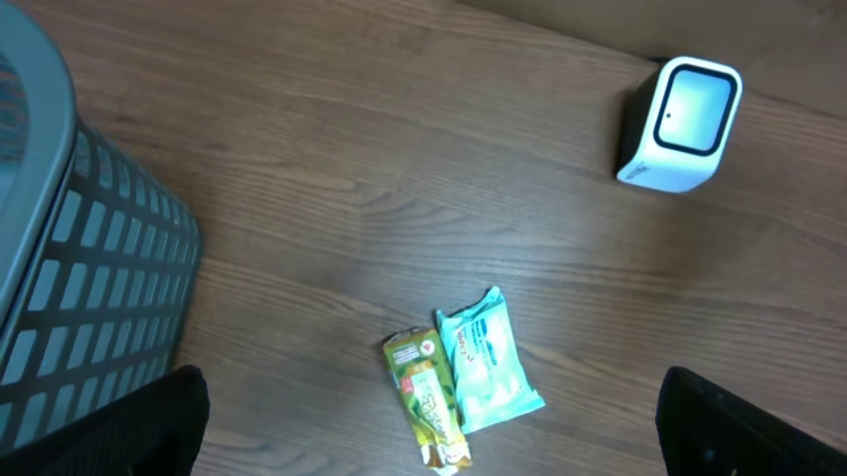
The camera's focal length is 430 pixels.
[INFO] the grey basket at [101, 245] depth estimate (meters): 0.254
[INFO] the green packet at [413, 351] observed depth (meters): 0.415
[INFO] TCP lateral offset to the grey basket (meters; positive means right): -0.193
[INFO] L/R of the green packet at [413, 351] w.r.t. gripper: left
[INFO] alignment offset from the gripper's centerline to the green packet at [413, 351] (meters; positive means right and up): (-0.012, -0.207)
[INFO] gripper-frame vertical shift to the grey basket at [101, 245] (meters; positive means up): -0.042
